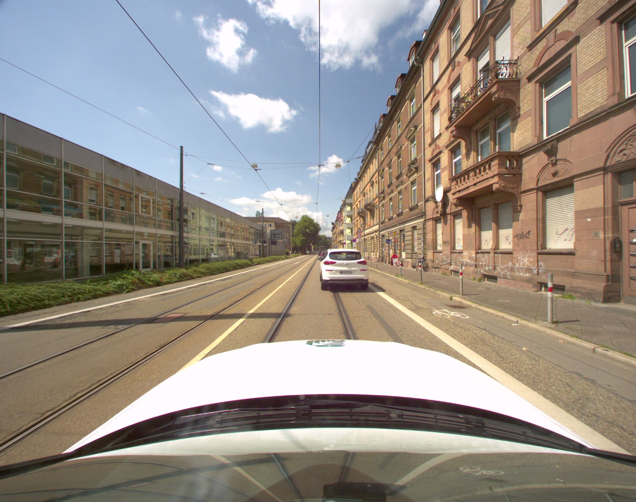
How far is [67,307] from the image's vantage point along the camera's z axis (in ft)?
22.9

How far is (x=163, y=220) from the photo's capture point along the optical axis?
19.0 m

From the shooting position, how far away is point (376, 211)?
31.4 m

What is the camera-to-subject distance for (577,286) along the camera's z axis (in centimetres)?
663

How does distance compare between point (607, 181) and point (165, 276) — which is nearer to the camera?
point (607, 181)

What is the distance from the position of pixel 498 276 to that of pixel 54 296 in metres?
15.6

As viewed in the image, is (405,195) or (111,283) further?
(405,195)

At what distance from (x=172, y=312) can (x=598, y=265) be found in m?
11.1

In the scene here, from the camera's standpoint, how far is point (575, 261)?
6786 mm

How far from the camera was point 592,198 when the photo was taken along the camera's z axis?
635cm

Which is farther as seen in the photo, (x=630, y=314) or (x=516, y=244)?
(x=516, y=244)

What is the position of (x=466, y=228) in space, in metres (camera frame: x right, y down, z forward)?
(7.18, -1.03, 11.89)

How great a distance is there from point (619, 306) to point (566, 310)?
1.28 m

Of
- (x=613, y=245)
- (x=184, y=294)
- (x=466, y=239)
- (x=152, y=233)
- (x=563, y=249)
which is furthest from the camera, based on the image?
(x=152, y=233)

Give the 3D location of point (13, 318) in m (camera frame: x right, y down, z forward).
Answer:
(-7.63, 1.69, 5.88)

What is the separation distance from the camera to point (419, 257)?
1679cm

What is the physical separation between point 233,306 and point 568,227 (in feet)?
33.6

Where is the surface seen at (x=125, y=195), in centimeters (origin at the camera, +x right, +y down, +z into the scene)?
(-1499, -404, 1815)

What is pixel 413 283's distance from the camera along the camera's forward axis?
1110 cm

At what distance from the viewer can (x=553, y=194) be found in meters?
7.67

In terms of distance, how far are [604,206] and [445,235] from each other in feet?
25.3

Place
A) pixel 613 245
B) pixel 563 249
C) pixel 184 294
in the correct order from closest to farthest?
pixel 613 245
pixel 563 249
pixel 184 294

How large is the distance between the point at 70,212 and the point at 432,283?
18762 mm
